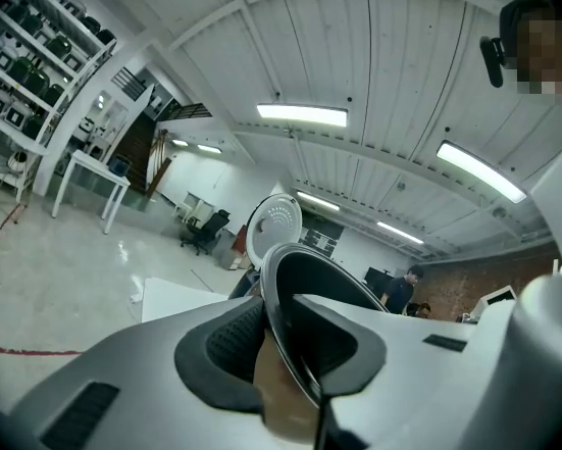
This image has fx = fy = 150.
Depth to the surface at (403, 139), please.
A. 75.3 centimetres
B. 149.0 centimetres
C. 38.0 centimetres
B
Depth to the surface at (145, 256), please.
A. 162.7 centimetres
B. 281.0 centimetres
A
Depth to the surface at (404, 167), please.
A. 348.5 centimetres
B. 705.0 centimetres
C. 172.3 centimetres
C
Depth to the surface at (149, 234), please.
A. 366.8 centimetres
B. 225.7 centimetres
B
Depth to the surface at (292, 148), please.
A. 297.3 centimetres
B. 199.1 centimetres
A
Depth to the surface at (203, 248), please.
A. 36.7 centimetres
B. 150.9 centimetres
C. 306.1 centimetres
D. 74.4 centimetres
C
